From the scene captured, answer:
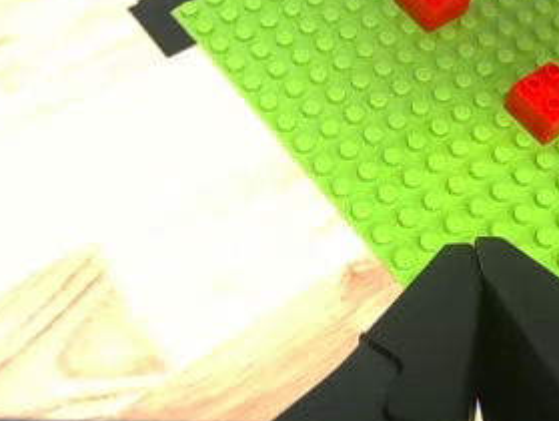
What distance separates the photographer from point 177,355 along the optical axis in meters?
0.35

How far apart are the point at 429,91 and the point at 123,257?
0.18 meters

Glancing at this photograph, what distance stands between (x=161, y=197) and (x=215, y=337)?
0.08 meters

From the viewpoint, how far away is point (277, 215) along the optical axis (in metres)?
0.39

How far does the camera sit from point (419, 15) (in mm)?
443

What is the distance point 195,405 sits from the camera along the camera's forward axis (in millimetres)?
342

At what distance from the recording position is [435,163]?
1.305 feet

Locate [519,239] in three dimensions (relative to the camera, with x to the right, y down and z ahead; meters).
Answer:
(0.118, 0.015, 0.378)

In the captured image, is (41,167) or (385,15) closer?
(41,167)

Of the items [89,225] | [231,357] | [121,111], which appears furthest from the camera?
[121,111]

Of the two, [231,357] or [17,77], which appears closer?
[231,357]

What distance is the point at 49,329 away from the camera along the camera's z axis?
360 millimetres

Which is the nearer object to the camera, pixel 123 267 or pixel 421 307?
pixel 421 307

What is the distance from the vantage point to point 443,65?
1.412 feet

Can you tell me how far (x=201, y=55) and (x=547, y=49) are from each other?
7.84 inches

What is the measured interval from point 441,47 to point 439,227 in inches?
4.66

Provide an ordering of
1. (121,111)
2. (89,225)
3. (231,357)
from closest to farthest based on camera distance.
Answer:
1. (231,357)
2. (89,225)
3. (121,111)

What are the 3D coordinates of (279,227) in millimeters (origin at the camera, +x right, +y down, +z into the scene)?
(1, 8, 383)

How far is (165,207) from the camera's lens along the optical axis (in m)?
0.39

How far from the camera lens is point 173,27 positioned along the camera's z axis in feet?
1.47

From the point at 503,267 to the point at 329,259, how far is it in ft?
0.93

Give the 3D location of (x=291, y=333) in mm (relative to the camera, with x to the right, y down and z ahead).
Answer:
(6, 54, 357)

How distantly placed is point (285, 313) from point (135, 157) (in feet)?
0.36
